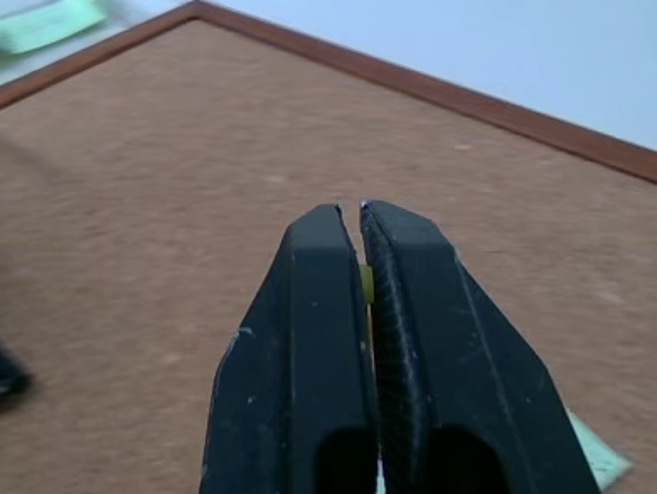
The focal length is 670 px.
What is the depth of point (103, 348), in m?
0.192
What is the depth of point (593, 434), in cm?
16.1
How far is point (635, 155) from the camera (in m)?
0.247
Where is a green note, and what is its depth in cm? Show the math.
Pixel: (36, 29)
Edge pixels: (1, 39), (102, 6)
Size in the image = √((102 − 1)² + (39 − 6)²) = 106 px
Real size ≈ 5.9 cm
Depth = focal length × real size / size in the image = 670 × 5.9 / 106 = 37.3 cm
